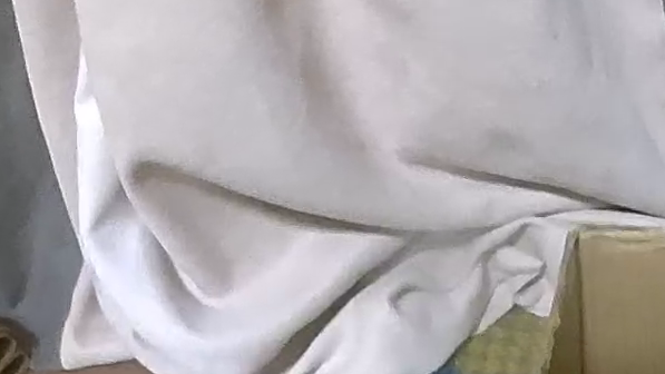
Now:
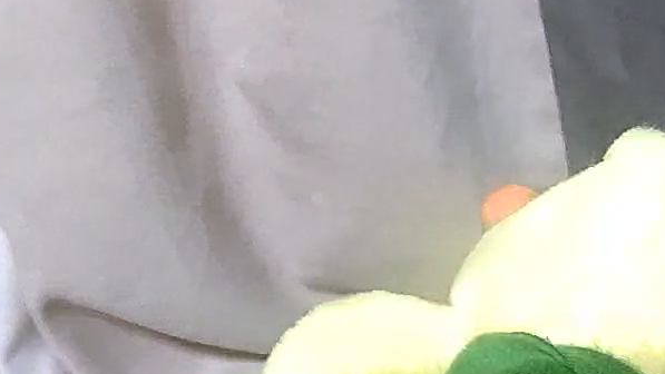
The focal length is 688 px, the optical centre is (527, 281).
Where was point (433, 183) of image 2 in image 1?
[534, 50]
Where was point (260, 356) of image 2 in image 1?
[354, 228]
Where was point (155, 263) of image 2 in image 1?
[249, 126]
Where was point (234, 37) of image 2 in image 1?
out of view
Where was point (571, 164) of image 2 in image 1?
out of view
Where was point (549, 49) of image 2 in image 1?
out of view
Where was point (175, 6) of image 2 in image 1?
out of view
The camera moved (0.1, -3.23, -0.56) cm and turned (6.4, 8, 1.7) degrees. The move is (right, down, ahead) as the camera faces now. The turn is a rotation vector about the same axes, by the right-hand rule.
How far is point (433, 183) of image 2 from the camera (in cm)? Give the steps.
Same point in image 1: (534, 50)
Lens distortion: too large to triangulate
Depth by eye ≈ 40.5 cm
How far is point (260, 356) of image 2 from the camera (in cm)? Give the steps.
Same point in image 1: (354, 228)
Lens distortion: too large to triangulate
Depth by eye ≈ 44.5 cm
